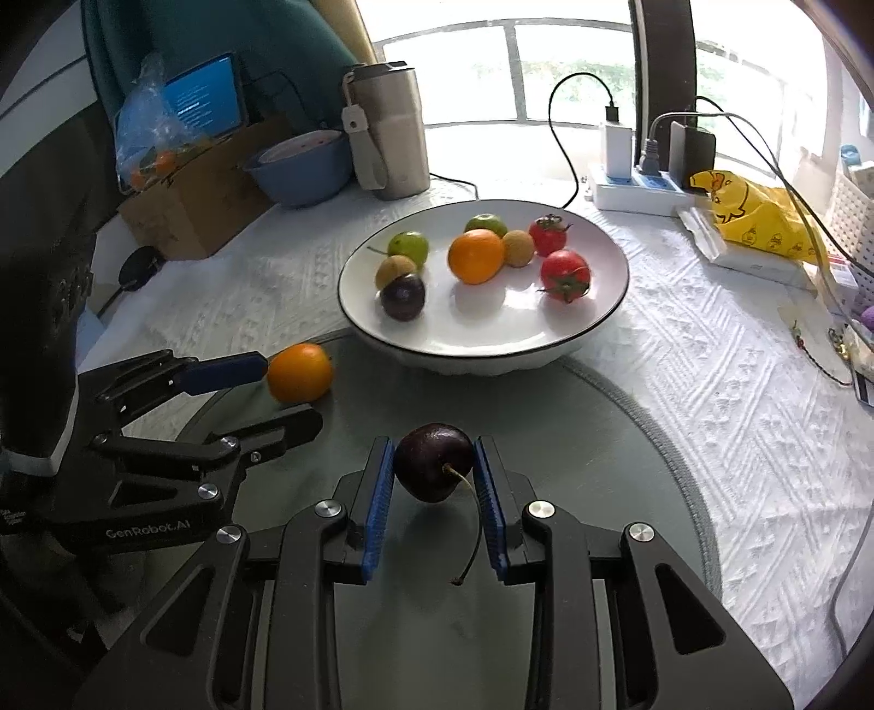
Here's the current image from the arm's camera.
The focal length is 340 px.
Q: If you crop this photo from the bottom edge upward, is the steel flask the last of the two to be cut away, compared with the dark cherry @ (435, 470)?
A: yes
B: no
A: A: yes
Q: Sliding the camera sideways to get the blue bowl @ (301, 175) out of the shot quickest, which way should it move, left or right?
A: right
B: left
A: A: right
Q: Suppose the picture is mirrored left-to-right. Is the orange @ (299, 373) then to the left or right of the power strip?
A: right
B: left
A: A: right
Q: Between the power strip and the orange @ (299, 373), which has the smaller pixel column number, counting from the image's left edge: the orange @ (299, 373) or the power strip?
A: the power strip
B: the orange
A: B: the orange
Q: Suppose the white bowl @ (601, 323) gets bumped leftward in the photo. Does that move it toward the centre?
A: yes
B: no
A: A: yes
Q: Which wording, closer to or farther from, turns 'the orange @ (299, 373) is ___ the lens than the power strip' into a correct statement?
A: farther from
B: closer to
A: B: closer to
